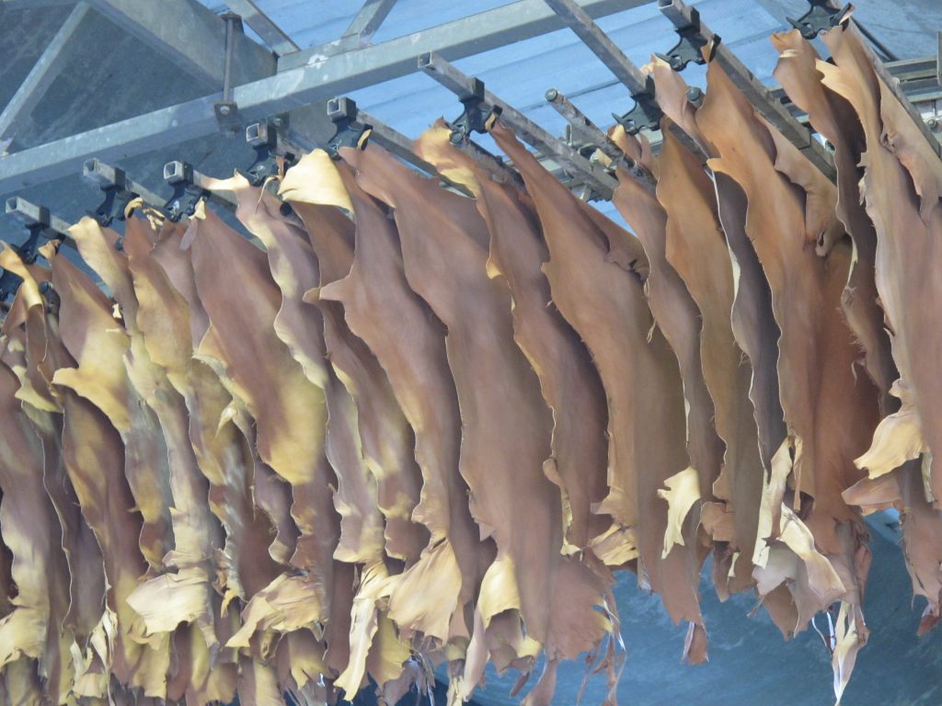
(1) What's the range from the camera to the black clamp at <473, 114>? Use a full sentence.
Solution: From where the picture was taken, the black clamp at <473, 114> is about 448.7 centimeters away.
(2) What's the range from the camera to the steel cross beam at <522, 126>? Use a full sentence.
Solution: From where the picture was taken, the steel cross beam at <522, 126> is about 452.9 centimeters away.
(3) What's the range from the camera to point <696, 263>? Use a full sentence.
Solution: From where the picture was taken, point <696, 263> is about 420.5 centimeters away.
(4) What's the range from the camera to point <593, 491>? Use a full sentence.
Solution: From where the picture was taken, point <593, 491> is about 432.3 centimeters away.
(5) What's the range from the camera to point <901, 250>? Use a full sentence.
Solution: From where the picture was taken, point <901, 250> is about 402.8 centimeters away.
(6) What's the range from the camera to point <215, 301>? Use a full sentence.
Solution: From where the picture was taken, point <215, 301> is about 474.3 centimeters away.
